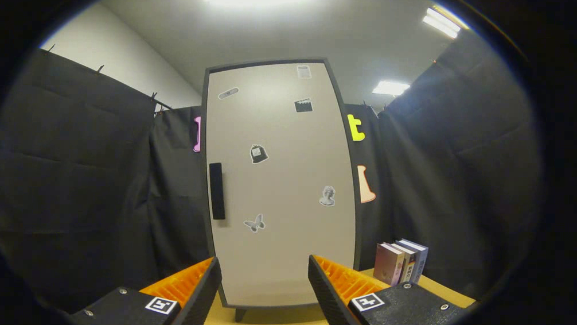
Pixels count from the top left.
Estimate how far from the lens point 183,146 is.
1. 113 centimetres
2. 59 centimetres
3. 31 centimetres
4. 16 centimetres

1. 113 centimetres

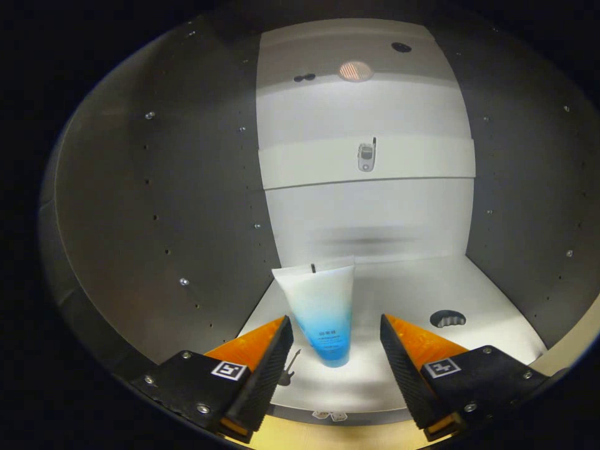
Estimate how far from the lens the tube @ 322,312 is.
1. 24 centimetres
2. 47 centimetres
3. 12 centimetres

3. 12 centimetres

